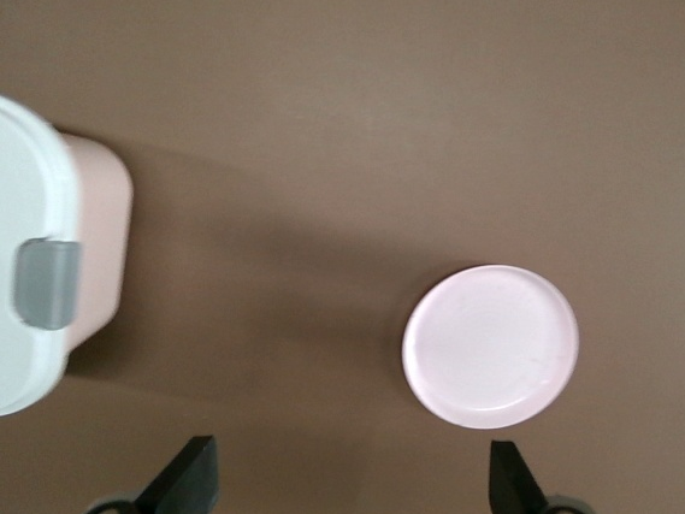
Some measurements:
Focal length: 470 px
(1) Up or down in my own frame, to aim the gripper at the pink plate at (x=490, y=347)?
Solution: down
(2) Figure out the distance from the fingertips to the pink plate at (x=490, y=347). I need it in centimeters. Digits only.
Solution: 37
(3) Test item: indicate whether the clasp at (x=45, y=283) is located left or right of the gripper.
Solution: left
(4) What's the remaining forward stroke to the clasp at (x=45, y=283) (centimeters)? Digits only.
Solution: 17
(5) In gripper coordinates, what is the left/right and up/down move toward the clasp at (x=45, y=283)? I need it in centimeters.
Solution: left: 23; up: 4
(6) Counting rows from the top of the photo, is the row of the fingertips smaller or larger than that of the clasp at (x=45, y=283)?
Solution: larger
